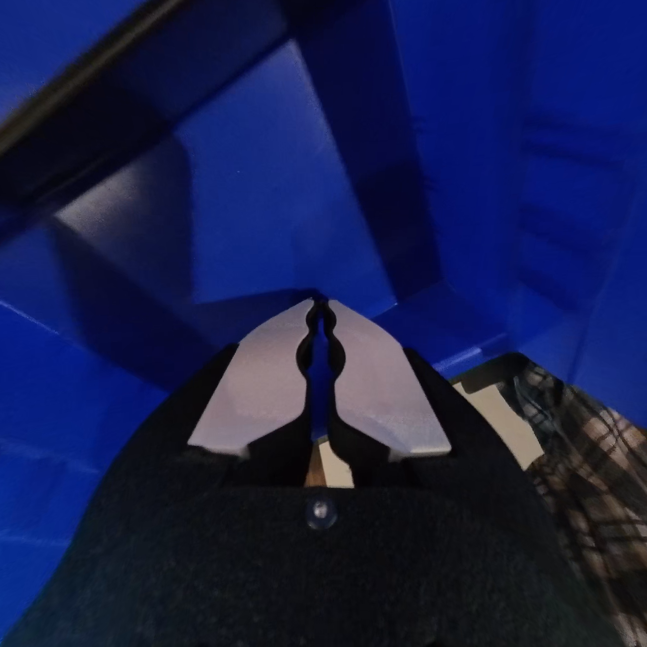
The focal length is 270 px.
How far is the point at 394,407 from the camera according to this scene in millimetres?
74

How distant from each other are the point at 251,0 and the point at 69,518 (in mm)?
194

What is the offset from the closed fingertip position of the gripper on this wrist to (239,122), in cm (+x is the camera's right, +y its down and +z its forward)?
(-2.9, -6.1, -4.8)

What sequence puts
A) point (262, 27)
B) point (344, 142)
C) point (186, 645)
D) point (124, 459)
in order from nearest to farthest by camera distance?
1. point (186, 645)
2. point (124, 459)
3. point (262, 27)
4. point (344, 142)

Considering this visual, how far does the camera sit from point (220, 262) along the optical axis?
0.415 ft

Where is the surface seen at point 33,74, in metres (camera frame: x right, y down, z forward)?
(-0.084, -0.072, 0.079)

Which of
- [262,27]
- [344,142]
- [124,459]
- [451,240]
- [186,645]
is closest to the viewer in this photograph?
[186,645]

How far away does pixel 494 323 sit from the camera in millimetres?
133

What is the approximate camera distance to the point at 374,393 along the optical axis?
0.078 meters

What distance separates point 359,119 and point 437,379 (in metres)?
0.099

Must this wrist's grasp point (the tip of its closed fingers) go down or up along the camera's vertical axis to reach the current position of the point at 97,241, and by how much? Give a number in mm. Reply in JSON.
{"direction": "up", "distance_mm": 23}

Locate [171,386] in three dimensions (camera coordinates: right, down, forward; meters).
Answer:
(-0.095, 0.039, 0.169)

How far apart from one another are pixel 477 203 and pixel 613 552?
0.396 metres

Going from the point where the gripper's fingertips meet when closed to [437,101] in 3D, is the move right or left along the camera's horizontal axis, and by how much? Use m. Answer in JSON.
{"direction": "right", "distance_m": 0.039}

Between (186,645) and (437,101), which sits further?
(437,101)

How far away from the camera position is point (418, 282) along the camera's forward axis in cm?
16.0

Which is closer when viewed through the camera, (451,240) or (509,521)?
(509,521)

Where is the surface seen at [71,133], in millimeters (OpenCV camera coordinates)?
(-82, -62, 89)

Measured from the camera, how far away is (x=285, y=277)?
13.9cm

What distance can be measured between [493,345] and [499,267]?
0.042m

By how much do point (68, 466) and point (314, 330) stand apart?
0.119 meters

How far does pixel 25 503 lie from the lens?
10.0 cm

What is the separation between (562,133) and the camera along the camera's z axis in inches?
2.41

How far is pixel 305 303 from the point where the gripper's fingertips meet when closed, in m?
0.025

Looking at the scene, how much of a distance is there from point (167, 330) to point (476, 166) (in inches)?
6.06

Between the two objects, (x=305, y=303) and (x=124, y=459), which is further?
(x=305, y=303)

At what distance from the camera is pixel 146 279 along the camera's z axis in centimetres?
12.4
